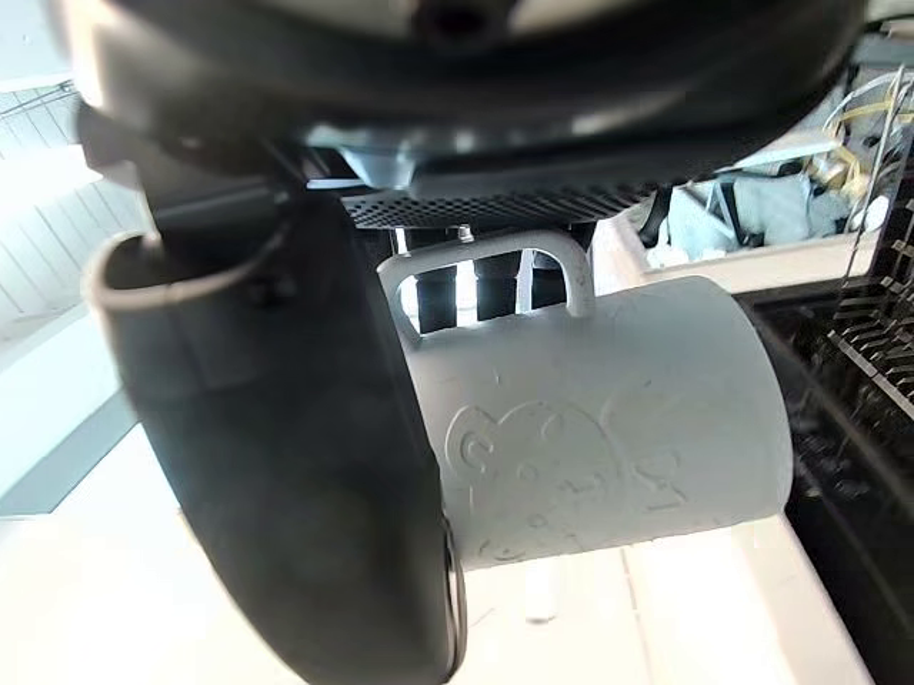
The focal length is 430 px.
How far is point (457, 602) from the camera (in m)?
0.076
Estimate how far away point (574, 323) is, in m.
0.100
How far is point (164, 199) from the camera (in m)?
0.047
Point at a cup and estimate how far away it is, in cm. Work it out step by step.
Pixel: (613, 427)
Opposite edges: (563, 236), (620, 546)
Size in pixels = sqrt((620 - 563)**2 + (546 - 236)**2) = 315 px
True size ~ 7.0 cm
Depth = focal length * true size / size in pixels = 430 * 7.0 / 315 = 9.6 cm
